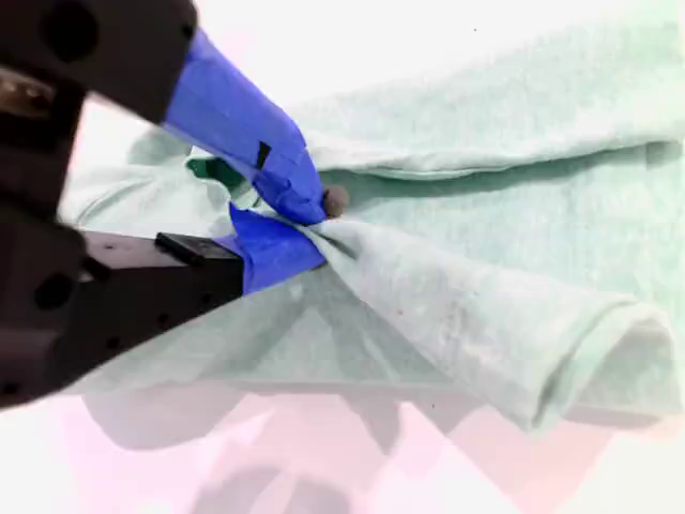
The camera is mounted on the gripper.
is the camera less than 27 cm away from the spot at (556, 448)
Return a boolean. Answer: True
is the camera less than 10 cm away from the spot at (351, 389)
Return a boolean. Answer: False
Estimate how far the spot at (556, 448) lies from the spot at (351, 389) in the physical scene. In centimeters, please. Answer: 6.5 cm.
